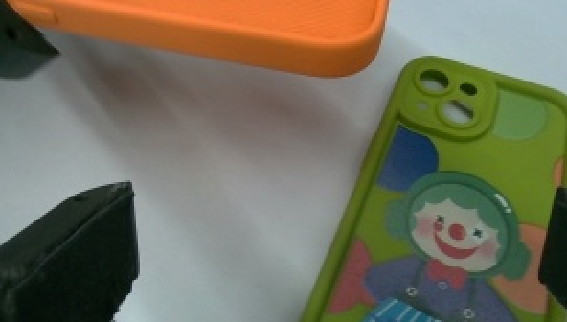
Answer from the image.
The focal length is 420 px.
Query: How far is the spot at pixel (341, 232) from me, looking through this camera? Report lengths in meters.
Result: 0.140 m
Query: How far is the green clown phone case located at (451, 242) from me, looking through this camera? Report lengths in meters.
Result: 0.138 m
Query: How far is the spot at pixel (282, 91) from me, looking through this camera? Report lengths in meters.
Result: 0.191 m
